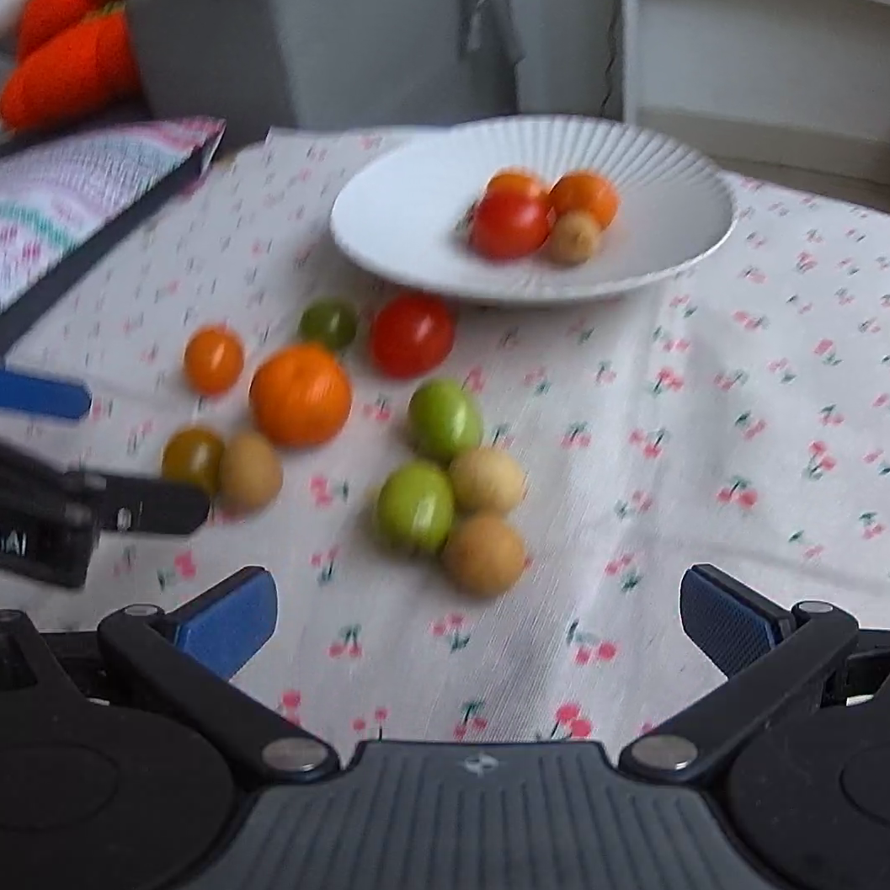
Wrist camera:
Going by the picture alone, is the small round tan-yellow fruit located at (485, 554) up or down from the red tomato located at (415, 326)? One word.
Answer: down
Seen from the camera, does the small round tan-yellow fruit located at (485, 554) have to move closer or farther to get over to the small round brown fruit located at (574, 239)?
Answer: farther
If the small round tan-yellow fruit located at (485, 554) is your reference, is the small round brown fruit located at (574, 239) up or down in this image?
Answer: up
